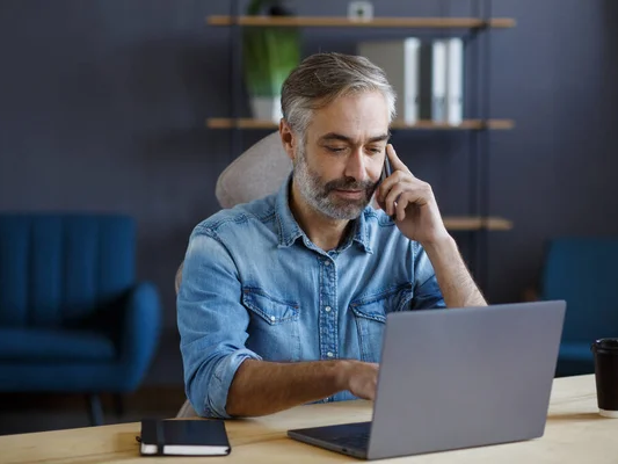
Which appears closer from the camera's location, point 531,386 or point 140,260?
point 531,386

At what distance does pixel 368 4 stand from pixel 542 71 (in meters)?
0.83

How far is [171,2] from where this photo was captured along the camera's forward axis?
4791mm

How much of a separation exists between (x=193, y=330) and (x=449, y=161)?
3164 millimetres

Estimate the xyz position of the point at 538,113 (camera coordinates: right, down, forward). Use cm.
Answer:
(102, -53, 486)

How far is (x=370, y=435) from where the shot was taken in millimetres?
1339

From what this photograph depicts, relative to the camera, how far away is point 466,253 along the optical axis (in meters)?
4.84

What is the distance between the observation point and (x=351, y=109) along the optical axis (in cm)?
195

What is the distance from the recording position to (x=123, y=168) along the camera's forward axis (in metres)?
4.84

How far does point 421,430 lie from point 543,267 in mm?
3077

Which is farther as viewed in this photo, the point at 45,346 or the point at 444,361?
the point at 45,346

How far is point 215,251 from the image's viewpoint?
6.31 feet

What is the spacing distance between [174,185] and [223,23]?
774 mm

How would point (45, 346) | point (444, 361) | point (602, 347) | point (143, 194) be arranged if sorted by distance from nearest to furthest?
1. point (444, 361)
2. point (602, 347)
3. point (45, 346)
4. point (143, 194)

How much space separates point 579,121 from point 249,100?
1465mm

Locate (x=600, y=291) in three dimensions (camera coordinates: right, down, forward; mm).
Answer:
(1138, 233, 4282)

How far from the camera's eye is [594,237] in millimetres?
4868

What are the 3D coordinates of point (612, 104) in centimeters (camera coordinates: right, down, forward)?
(135, -56, 487)

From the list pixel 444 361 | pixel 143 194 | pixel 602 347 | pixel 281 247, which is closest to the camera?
pixel 444 361

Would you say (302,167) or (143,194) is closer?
(302,167)

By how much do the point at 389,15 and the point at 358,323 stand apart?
305cm

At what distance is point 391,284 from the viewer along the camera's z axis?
2.07 m

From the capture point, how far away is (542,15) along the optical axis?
483 centimetres
